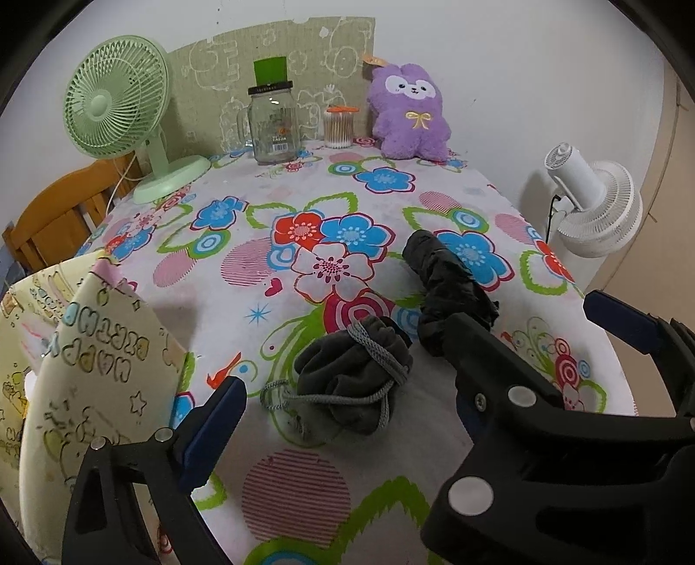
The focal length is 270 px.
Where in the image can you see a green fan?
(117, 113)

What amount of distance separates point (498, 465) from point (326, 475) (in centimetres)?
10.7

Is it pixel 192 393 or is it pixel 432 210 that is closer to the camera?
pixel 192 393

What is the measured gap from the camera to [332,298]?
0.641ft

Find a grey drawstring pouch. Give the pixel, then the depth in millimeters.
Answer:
[352,378], 124 millimeters

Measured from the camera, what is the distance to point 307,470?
4.70 inches

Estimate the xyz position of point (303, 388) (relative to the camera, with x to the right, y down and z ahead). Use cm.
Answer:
(-2.3, 4.2, 12.8)

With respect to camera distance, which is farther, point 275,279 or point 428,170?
point 428,170

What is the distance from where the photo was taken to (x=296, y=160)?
0.40 m

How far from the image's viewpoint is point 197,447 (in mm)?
65

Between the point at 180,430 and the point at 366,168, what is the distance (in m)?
0.39

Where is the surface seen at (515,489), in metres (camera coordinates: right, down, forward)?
(0.029, 0.032, 0.031)

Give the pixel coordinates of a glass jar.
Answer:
(273, 126)

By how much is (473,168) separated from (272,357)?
0.44m

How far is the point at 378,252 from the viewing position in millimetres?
229

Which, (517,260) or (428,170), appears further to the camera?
(428,170)

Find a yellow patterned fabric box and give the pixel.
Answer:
(100,369)

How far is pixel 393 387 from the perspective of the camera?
132 millimetres

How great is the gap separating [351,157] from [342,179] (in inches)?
3.82

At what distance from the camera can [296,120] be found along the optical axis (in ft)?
1.17

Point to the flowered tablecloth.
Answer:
[304, 182]

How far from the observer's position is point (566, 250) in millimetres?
776
